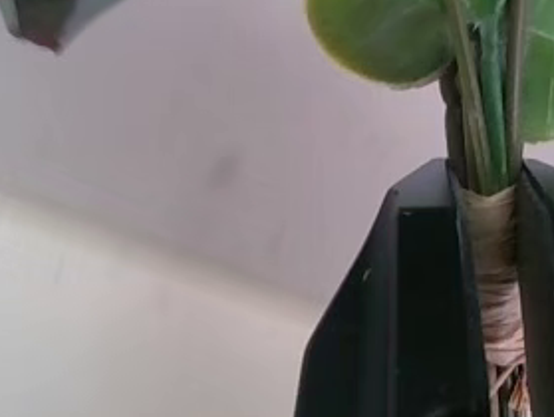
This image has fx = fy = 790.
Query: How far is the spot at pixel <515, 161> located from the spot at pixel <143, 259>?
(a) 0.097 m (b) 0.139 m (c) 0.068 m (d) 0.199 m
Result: d
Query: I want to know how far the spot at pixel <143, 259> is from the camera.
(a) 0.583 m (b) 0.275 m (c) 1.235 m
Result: b
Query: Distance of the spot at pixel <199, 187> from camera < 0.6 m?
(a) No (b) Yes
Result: b
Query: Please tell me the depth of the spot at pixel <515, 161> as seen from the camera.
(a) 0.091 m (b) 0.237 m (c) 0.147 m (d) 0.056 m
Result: a
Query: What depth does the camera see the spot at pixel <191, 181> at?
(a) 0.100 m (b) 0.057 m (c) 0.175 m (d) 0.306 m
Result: d
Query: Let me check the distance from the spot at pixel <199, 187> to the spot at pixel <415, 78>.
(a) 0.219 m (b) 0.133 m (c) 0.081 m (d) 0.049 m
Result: a
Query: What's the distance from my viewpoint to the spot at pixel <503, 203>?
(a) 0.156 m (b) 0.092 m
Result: b
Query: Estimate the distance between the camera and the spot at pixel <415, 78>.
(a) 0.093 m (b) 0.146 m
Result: a
